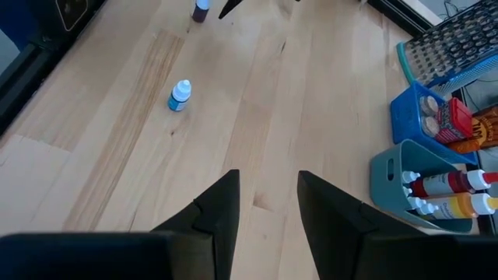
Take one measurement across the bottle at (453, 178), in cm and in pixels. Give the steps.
Actual size ≈ 3.1 cm
Opposite edges: (453, 171), (455, 192)
Size in pixels = sqrt((455 - 453)^2 + (192 - 171)^2) = 21 px
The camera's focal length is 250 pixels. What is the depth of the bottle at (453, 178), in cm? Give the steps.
Distance from the camera = focal length * actual size / size in pixels = 250 * 3.1 / 21 = 36.9 cm
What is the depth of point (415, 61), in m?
0.546
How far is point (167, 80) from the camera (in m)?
0.294
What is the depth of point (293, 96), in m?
0.376
